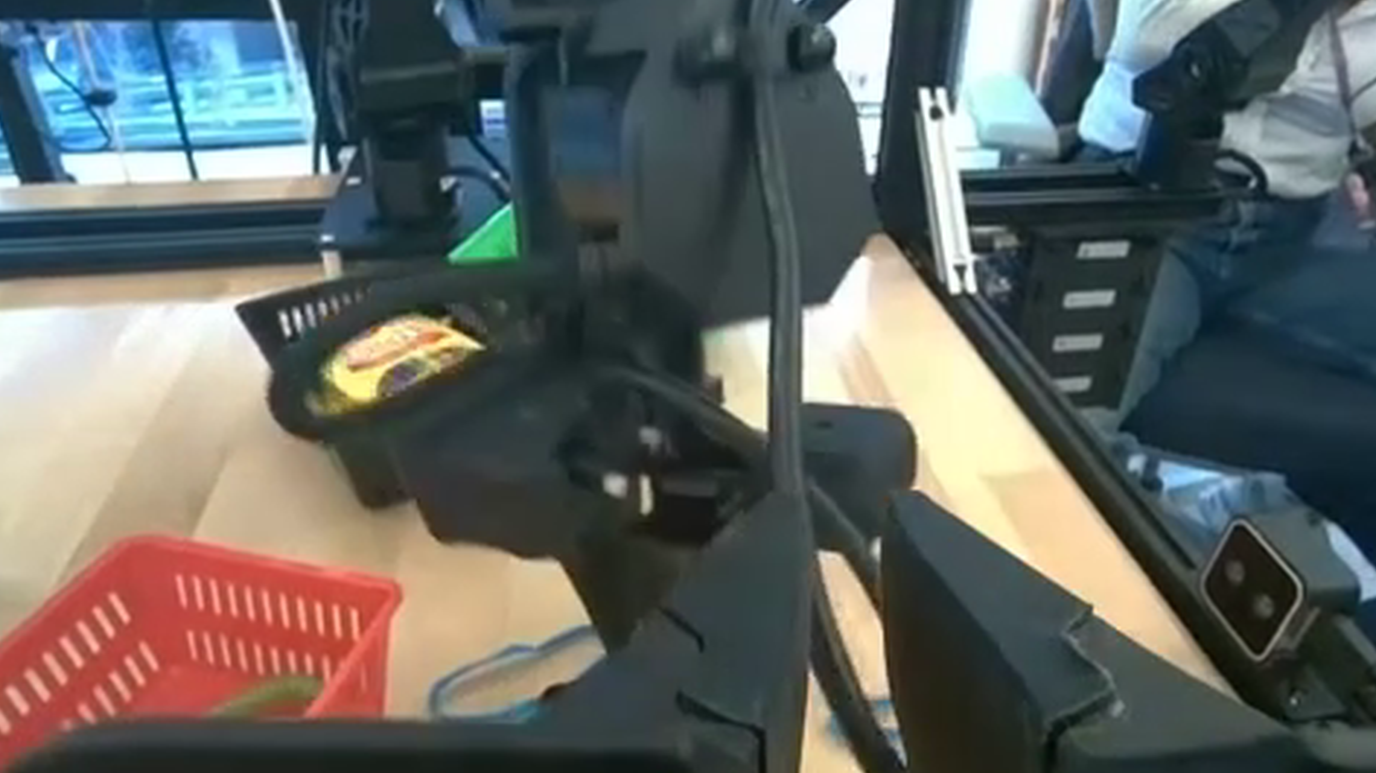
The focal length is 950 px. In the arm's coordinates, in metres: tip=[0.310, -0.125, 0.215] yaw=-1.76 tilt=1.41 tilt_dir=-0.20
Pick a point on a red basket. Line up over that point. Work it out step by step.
Red basket: at (190, 619)
Where the gripper would land: below the image
Offset right in the image ≈ -0.211 m
Offset up in the image ≈ 0.172 m
Image right, in the arm's axes = (cos(yaw), sin(yaw)) = (cos(-1.76), sin(-1.76)) = (-0.188, -0.982)
Image up, in the arm's axes = (-sin(yaw), cos(yaw)) = (0.982, -0.188)
Move = offset right * image right + offset up * image up = -0.211 * (-0.188, -0.982) + 0.172 * (0.982, -0.188) = (0.209, 0.175) m
New position = tip + move = (0.310, -0.125) + (0.209, 0.175) = (0.519, 0.050) m
Length of the move = sqrt(0.209^2 + 0.175^2) = 0.273 m
Lined up to begin with (within 0.02 m)? 0.273 >= 0.02, so no
